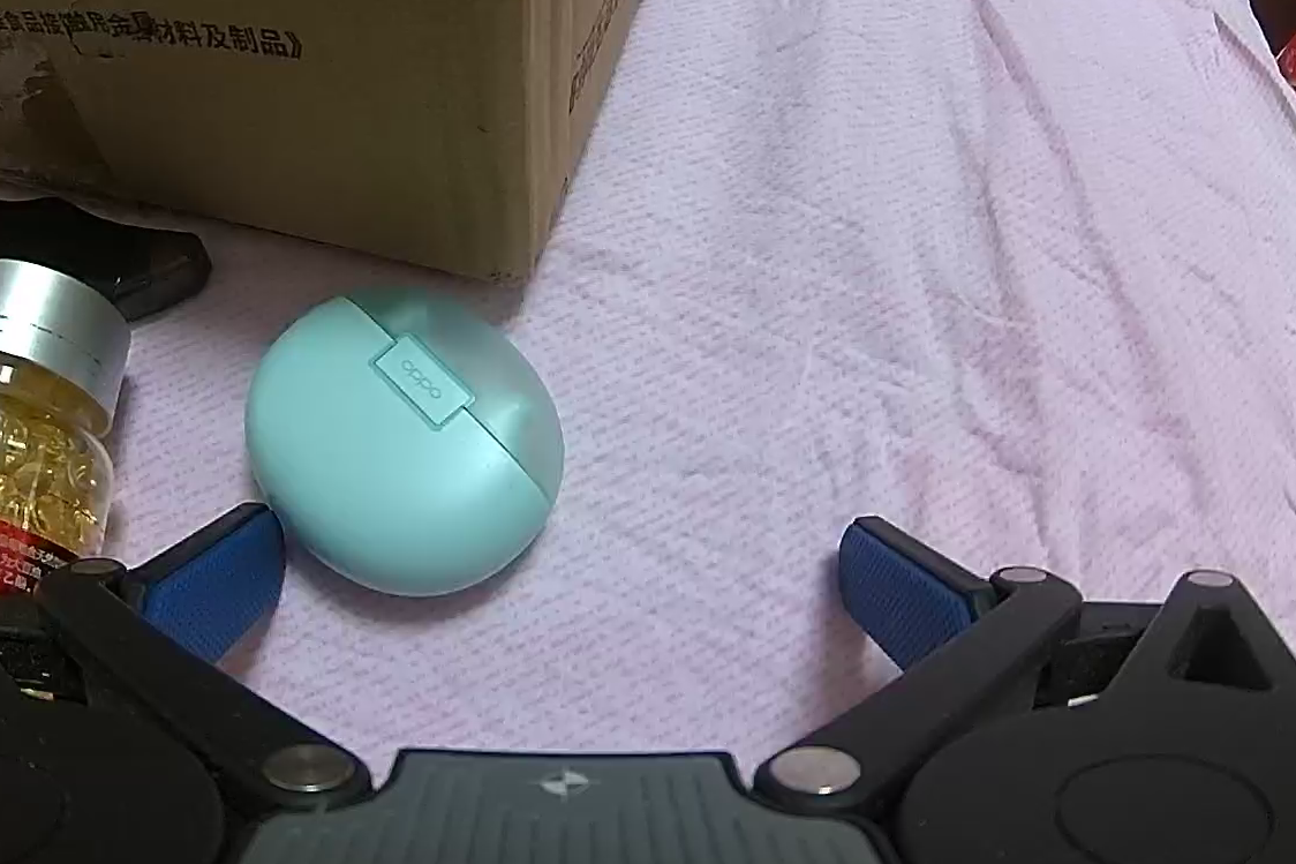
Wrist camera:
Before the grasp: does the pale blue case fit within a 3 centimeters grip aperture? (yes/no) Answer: No
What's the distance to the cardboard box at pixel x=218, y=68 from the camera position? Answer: Roughly 13.4 centimeters
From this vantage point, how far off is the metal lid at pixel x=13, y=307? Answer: Roughly 12.8 centimeters
